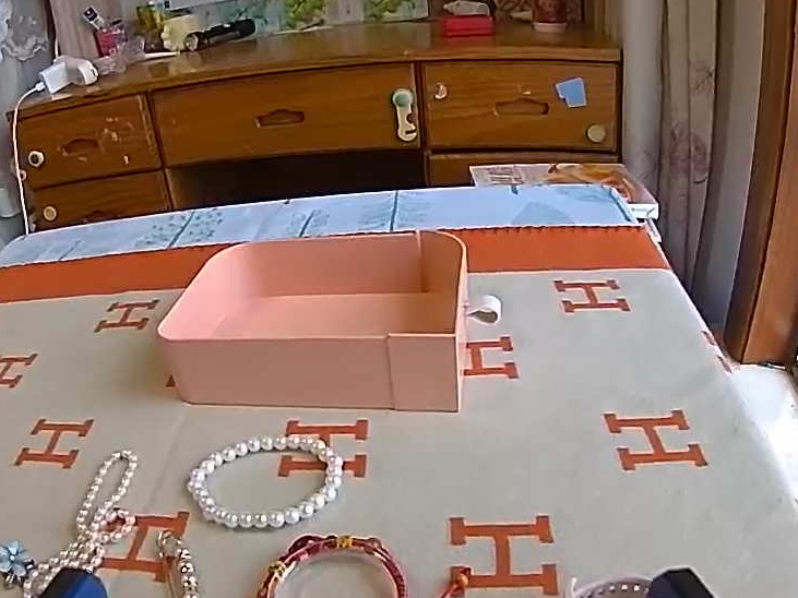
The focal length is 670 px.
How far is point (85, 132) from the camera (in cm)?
114.5
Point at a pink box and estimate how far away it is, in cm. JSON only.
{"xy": [364, 298], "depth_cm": 46.7}
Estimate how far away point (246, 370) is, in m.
0.370
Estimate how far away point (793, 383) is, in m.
0.882
